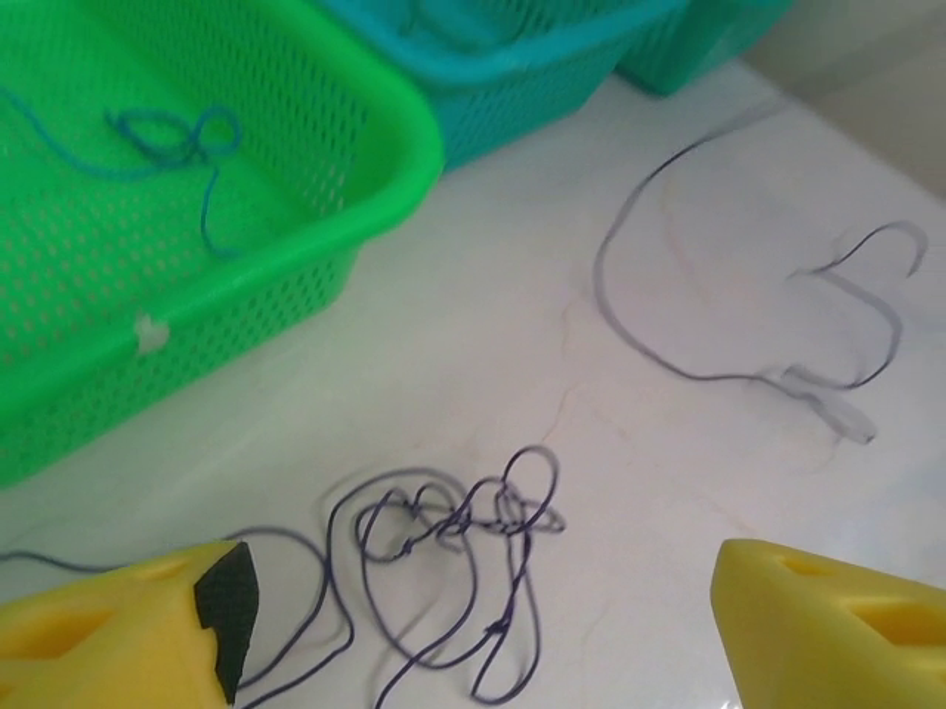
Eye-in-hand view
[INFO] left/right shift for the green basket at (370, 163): Left: 2.0 in.
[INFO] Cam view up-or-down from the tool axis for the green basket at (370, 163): Up.
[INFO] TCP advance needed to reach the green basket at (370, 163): 8.1 in.
